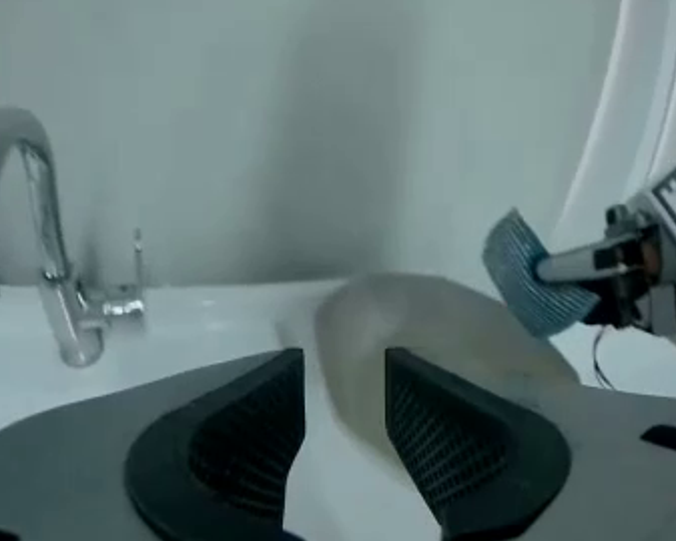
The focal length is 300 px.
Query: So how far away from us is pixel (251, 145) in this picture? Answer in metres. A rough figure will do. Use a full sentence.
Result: Looking through the camera, pixel (251, 145) is about 0.39 metres away.
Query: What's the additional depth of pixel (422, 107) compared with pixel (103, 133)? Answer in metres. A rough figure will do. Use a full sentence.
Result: The depth offset of pixel (422, 107) relative to pixel (103, 133) is 0.17 metres.
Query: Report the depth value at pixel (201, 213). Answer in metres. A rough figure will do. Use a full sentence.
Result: The photo places pixel (201, 213) at a depth of 0.42 metres.
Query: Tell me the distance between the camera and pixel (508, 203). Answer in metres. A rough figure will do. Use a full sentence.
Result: The camera is separated from pixel (508, 203) by 0.71 metres.
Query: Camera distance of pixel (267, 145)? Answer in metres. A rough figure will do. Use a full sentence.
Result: The range from the camera to pixel (267, 145) is 0.40 metres.
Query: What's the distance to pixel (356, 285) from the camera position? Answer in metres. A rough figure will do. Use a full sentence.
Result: The distance between the camera and pixel (356, 285) comes out to 0.39 metres.
